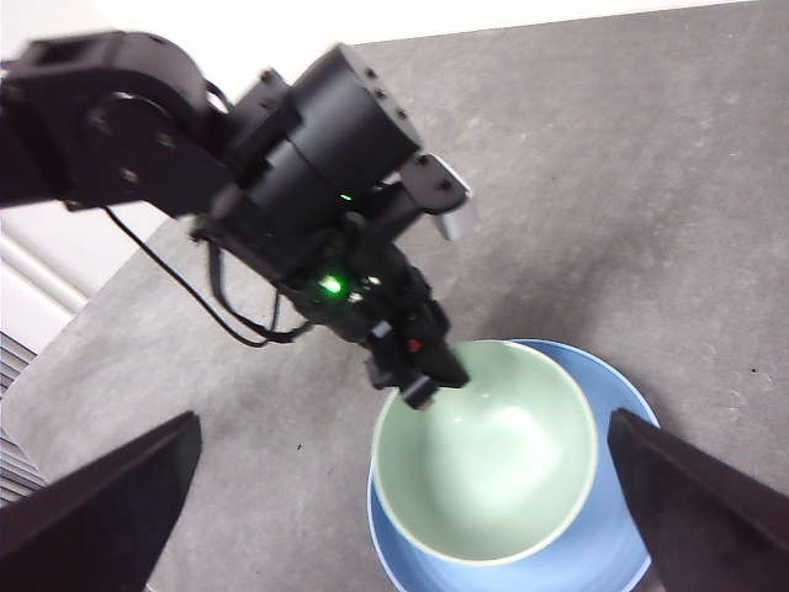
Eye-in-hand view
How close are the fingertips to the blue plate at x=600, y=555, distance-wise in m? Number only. 0.269
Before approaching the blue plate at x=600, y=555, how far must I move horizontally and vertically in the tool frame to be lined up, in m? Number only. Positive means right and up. (+0.116, -0.192)
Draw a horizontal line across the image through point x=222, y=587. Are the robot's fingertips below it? no
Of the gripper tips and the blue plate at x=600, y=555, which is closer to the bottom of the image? the blue plate at x=600, y=555
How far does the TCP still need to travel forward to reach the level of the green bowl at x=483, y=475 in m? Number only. 0.195
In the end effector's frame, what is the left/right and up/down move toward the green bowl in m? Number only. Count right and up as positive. (+0.052, -0.173)
